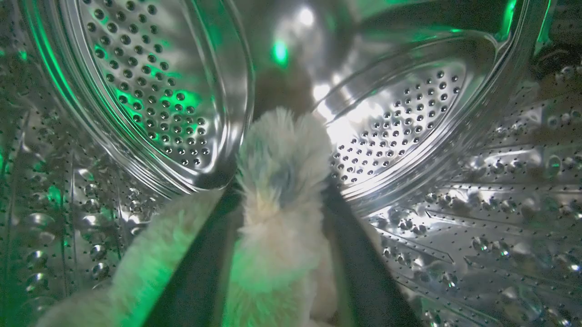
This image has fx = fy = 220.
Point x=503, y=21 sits 0.237 m from the camera.
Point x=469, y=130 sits 0.269 m from the camera.
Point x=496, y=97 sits 0.261 m from the camera.
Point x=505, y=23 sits 0.237 m from the camera.
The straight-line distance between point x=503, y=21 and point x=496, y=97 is 0.087 m.
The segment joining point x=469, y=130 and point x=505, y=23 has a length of 0.127 m.
